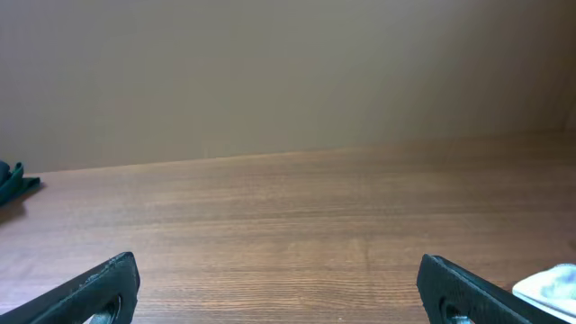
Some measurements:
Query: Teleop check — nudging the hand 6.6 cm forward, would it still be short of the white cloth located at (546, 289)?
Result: Yes
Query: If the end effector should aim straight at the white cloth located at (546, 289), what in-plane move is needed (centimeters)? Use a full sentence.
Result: To point right at the white cloth located at (546, 289), I need to shift 23.6 cm to the right and 14.4 cm down.
